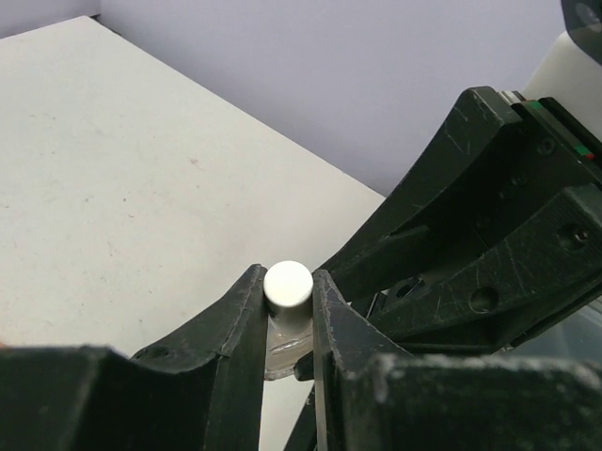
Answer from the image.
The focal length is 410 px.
(1) Depth estimate for the surface at (601, 322), please.
Solution: 74.8 cm
(2) Which object lies further away from the lens, the surface at (417, 21) or the surface at (465, 125)?
Solution: the surface at (417, 21)
(3) Please estimate how far the surface at (575, 52) lies from the surface at (465, 125).
Solution: 3.8 cm
(4) which of the surface at (236, 329) and the surface at (575, 52) does the camera see from farther away
Solution: the surface at (575, 52)
(5) Could you check if the surface at (484, 28) is closer to the camera than 90 cm? Return a boolean.
Solution: true
(6) From the camera's point of view, is the surface at (258, 75) more than 200 cm away? Return a boolean.
Solution: false
(7) What's the length of the vector from the surface at (601, 322) to the surface at (258, 75)?
Solution: 79.5 cm
(8) From the surface at (484, 28), how far is the surface at (417, 21)?
Solution: 9.8 cm
